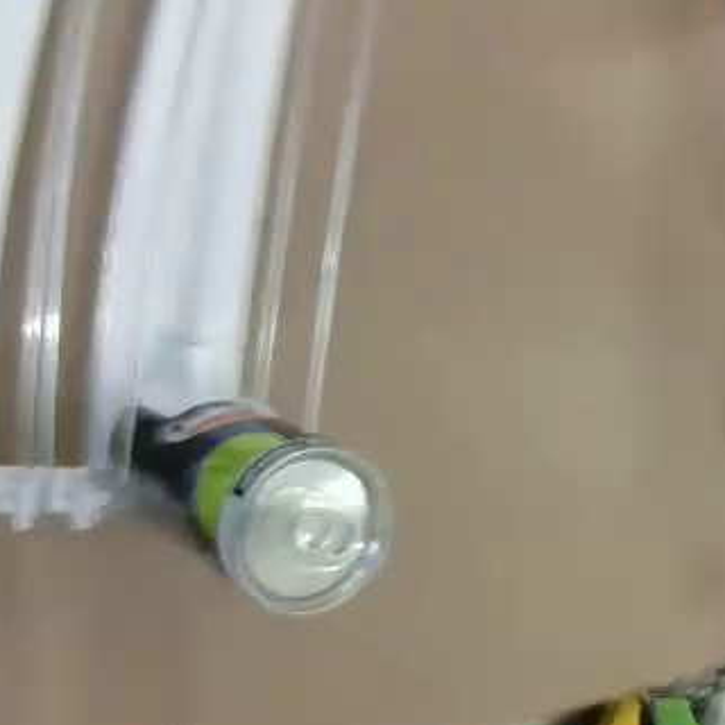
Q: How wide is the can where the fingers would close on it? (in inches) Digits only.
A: 1.9
